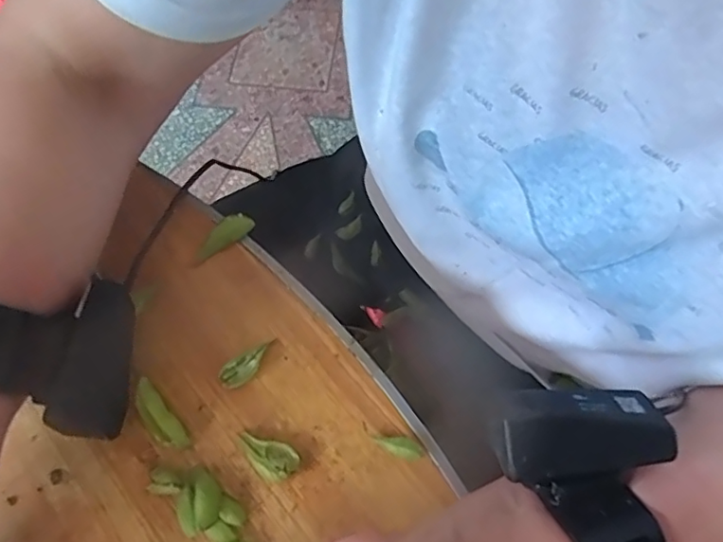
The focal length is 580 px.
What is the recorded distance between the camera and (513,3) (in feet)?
0.740

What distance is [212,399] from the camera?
0.305m

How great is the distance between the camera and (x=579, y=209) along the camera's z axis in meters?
0.259

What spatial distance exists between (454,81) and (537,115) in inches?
1.57

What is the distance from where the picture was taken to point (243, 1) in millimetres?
255

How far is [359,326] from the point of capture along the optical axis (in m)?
0.685

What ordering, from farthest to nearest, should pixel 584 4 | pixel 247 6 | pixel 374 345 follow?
1. pixel 374 345
2. pixel 247 6
3. pixel 584 4

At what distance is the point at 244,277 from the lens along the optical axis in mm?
330

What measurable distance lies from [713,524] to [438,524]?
0.108m

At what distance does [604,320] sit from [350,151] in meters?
0.366

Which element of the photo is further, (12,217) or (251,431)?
(251,431)

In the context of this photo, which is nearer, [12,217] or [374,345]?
[12,217]

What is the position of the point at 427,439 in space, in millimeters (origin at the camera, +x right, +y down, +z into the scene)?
(33, 85, 294)

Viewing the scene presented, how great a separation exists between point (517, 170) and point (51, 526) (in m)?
0.281

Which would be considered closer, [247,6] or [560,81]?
[560,81]

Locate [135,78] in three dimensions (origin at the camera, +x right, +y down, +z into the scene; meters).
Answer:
(-0.108, -0.092, 0.279)

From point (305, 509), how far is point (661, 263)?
198 mm

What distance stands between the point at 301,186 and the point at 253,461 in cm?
36.8

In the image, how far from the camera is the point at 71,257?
280 millimetres

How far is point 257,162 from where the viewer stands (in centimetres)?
119.4

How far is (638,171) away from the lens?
0.776ft

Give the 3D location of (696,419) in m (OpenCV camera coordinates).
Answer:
(0.150, 0.066, 0.261)

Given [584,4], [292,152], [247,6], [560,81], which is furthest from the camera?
[292,152]
